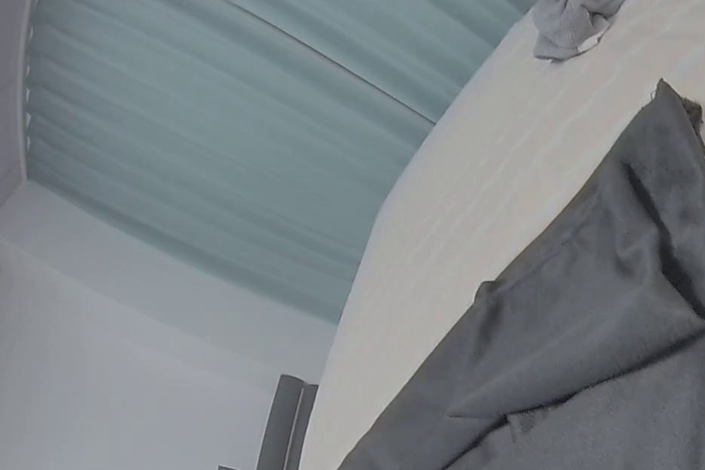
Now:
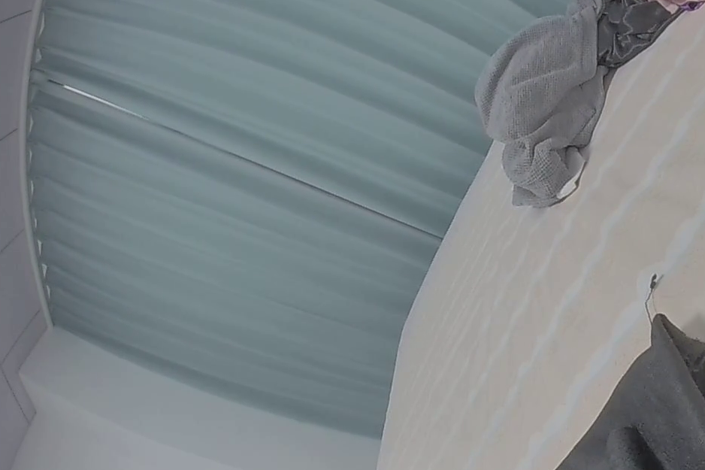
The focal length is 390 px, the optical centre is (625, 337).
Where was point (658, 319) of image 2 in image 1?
[662, 84]
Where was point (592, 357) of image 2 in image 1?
[591, 149]
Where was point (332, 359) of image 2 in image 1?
[305, 235]
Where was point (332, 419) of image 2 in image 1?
[296, 298]
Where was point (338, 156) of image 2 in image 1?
[349, 24]
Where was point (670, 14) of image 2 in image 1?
out of view
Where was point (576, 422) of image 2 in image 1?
[566, 198]
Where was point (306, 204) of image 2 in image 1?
[307, 70]
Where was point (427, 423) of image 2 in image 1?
[402, 267]
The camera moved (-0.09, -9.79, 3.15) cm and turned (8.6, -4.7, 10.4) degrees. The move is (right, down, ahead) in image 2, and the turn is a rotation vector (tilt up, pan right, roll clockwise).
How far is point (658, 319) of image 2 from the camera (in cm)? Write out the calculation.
In image 1: (662, 84)
Lens distortion: too large to triangulate
Depth ≈ 16.5 cm
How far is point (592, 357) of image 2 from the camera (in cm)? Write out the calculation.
In image 1: (591, 149)
Lens distortion: too large to triangulate
Depth ≈ 23.9 cm
